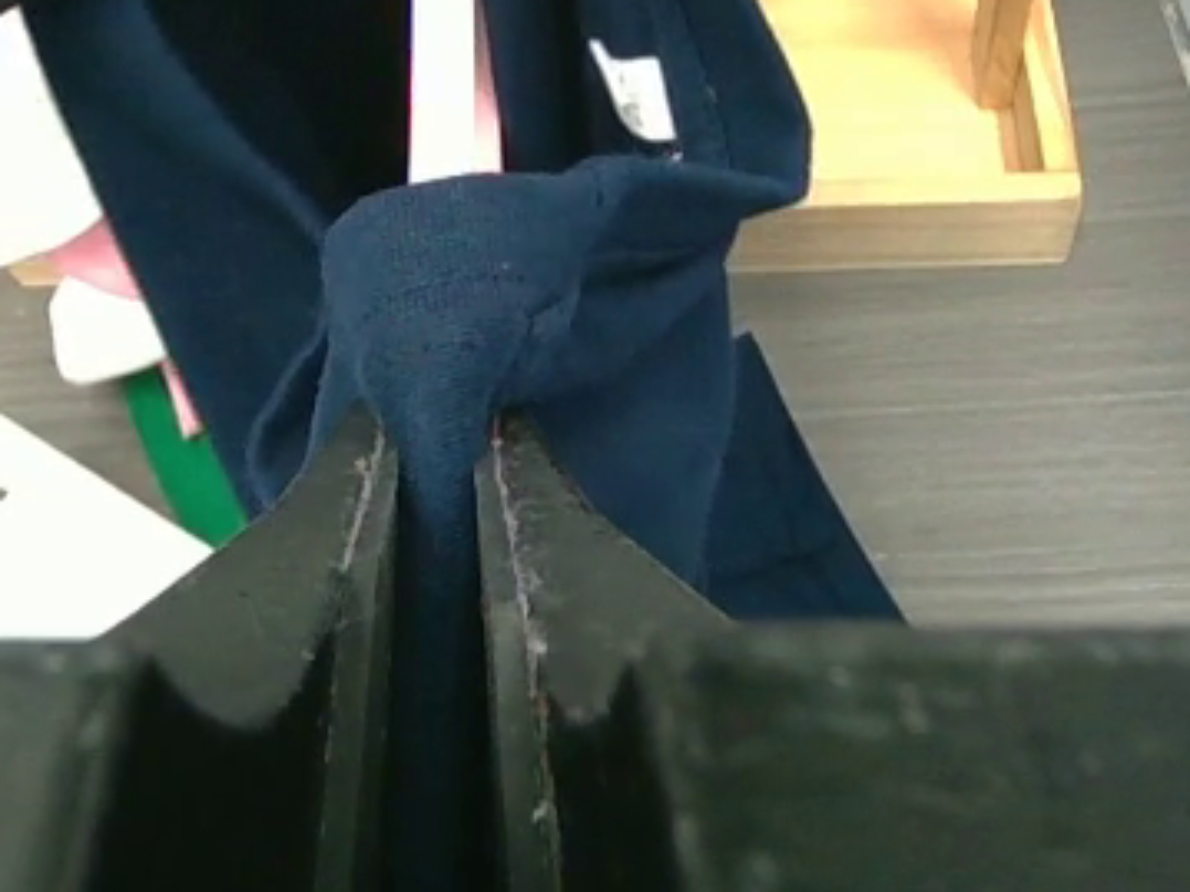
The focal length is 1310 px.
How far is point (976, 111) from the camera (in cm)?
68.1
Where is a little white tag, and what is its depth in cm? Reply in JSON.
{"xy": [631, 77], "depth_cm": 20.5}
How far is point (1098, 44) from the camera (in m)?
0.694
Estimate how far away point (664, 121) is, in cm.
20.6
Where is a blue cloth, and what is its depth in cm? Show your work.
Pixel: (227, 61)
Edge pixels: (164, 334), (804, 114)
Size in pixels = √((804 − 164)² + (334 − 114)²) = 677 px
True size ≈ 10.8 cm
Distance from the camera = focal length × true size ÷ size in pixels = 1310 × 10.8 ÷ 677 = 20.9 cm
